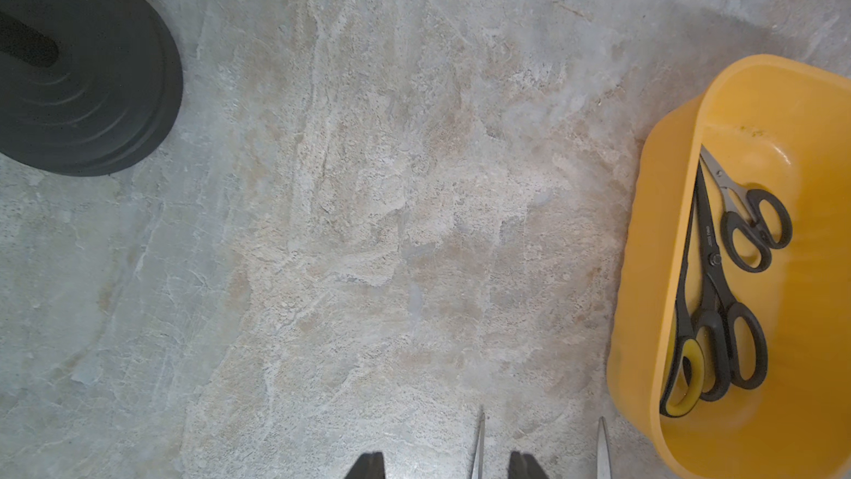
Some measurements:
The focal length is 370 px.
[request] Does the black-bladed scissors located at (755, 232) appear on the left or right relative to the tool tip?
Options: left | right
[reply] right
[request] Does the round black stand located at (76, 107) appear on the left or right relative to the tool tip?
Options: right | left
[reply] left
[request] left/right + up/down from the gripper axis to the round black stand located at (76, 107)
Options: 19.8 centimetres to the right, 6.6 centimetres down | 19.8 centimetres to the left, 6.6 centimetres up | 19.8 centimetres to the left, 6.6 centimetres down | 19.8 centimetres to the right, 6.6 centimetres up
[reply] 19.8 centimetres to the left, 6.6 centimetres up
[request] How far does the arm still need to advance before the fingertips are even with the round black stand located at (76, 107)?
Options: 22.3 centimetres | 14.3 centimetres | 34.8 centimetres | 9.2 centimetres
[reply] 14.3 centimetres
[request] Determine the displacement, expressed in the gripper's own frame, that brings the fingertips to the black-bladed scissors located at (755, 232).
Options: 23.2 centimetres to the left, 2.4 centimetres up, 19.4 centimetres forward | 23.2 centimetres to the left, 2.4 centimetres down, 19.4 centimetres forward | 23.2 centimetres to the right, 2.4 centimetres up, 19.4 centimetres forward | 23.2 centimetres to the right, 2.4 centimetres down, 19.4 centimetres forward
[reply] 23.2 centimetres to the right, 2.4 centimetres down, 19.4 centimetres forward
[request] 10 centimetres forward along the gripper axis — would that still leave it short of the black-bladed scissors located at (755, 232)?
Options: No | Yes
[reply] Yes
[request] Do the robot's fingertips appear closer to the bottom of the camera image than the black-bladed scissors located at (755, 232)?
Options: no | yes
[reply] yes
